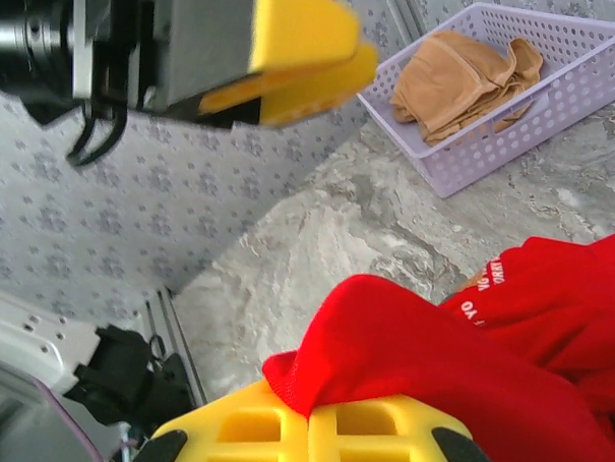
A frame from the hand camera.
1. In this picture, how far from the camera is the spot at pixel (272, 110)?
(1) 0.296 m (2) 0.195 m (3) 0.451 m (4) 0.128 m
(2) 0.195 m
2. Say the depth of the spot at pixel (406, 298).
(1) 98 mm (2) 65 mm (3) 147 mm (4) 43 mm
(1) 98 mm
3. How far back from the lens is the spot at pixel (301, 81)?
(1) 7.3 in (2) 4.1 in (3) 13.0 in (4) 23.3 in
(1) 7.3 in
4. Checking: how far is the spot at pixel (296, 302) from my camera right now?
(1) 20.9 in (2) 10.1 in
(1) 20.9 in
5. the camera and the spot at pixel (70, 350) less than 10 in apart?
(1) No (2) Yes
(1) No
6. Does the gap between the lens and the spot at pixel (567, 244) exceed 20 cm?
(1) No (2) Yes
(2) Yes
